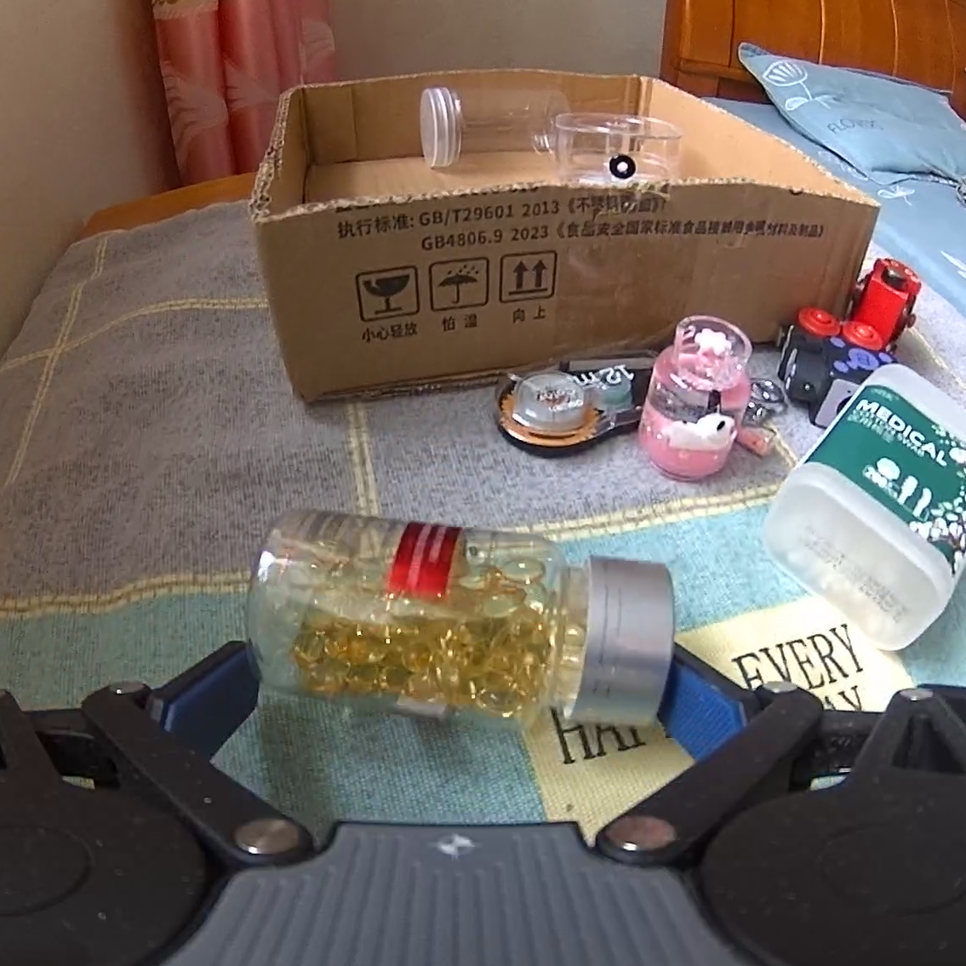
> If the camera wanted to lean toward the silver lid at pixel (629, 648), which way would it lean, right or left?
right
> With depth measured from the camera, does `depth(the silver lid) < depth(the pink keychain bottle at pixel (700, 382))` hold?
yes
